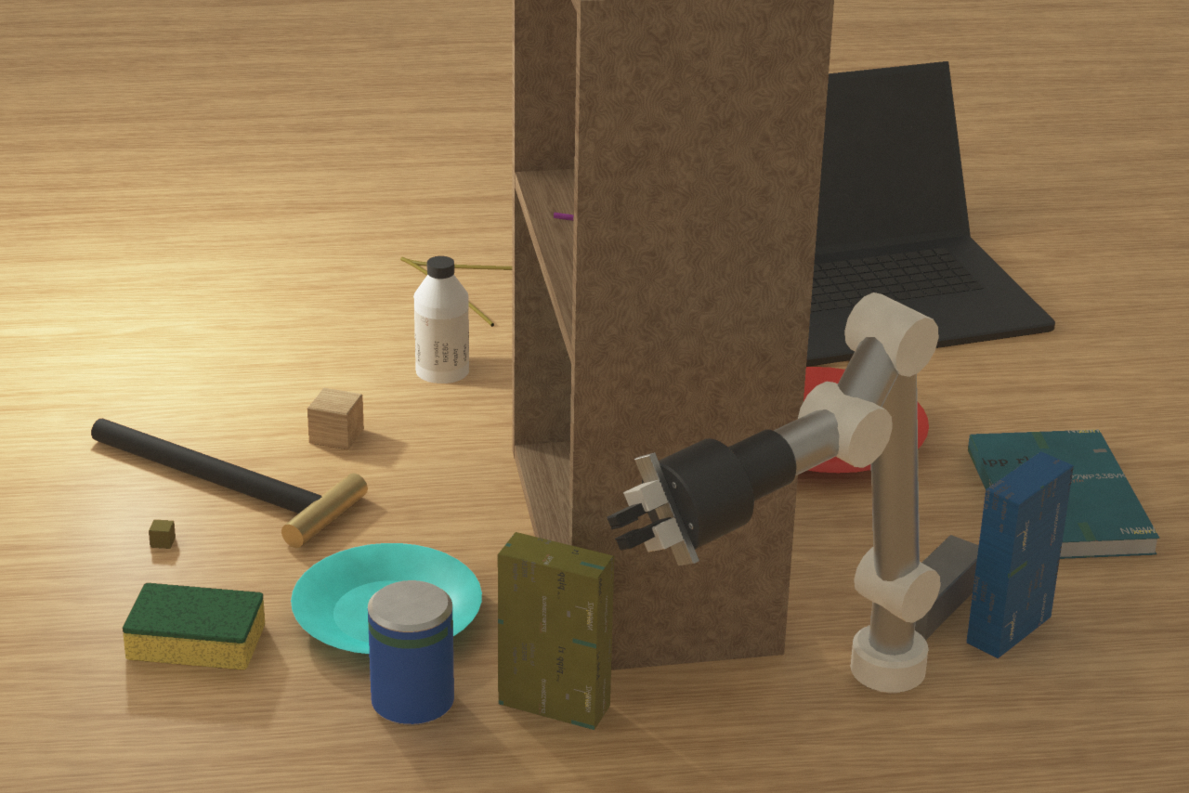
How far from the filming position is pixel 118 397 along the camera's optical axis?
2.471m

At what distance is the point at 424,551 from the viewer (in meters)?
2.193

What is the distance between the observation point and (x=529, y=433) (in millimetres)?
2366

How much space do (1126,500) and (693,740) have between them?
58.2 centimetres

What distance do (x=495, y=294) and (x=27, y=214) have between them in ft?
2.066

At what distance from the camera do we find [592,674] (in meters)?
1.963

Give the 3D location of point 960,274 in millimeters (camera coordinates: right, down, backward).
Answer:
(444, -148, -2734)

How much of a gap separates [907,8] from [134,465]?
1.677 meters

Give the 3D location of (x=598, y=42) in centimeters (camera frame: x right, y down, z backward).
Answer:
(0.3, -27.5, -175.4)

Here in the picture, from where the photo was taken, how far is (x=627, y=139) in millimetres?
1800

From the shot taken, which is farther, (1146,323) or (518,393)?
(1146,323)

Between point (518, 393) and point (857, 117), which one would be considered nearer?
point (518, 393)

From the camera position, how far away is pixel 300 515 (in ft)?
7.318

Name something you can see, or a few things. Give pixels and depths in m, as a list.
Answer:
- cube [335,418]: 2.370 m
- sponge [194,626]: 2.053 m

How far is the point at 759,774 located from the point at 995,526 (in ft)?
1.035

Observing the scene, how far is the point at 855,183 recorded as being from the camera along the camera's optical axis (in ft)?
9.143

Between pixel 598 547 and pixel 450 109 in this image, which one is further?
pixel 450 109

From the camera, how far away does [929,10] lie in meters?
3.535
